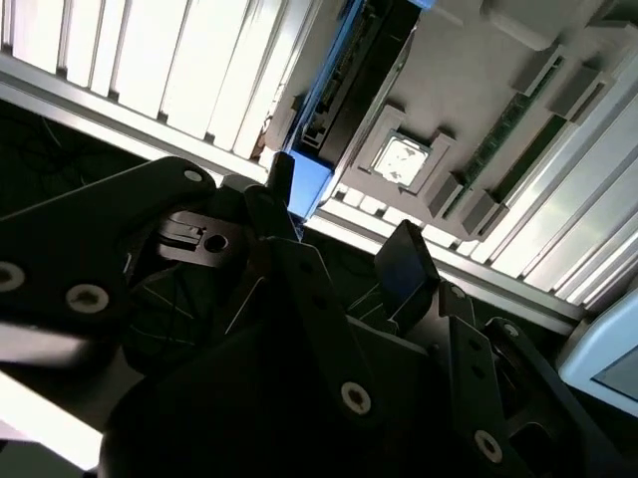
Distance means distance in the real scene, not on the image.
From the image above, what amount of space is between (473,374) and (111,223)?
8.0cm

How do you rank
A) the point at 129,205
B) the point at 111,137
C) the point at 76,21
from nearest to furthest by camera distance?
1. the point at 129,205
2. the point at 76,21
3. the point at 111,137

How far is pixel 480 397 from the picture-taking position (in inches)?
3.10

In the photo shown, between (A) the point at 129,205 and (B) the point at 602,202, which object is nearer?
(A) the point at 129,205

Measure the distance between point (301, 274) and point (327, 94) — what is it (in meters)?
0.10

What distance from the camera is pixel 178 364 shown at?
0.07 meters

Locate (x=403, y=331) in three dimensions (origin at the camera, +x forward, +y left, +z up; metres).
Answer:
(0.118, -0.026, -0.028)

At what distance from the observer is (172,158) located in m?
0.10

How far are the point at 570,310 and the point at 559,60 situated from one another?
262 millimetres

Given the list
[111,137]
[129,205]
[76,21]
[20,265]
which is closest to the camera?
[20,265]

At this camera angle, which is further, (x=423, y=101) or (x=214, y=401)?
(x=423, y=101)

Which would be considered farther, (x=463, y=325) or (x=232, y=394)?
(x=463, y=325)

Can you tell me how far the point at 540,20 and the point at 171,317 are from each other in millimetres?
1529

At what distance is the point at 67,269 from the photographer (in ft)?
0.21

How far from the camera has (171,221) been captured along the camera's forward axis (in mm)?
96

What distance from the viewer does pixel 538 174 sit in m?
0.33

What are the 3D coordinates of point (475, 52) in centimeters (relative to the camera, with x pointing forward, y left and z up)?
(27.8, -11.2, 13.1)

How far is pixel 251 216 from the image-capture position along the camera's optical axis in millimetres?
103

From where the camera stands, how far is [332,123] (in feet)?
0.53

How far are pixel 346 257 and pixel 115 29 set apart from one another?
113.1 cm

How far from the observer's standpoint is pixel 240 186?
0.11 metres

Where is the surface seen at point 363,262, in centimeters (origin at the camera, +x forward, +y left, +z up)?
(137.7, -15.9, -8.9)

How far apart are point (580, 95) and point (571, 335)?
0.830ft
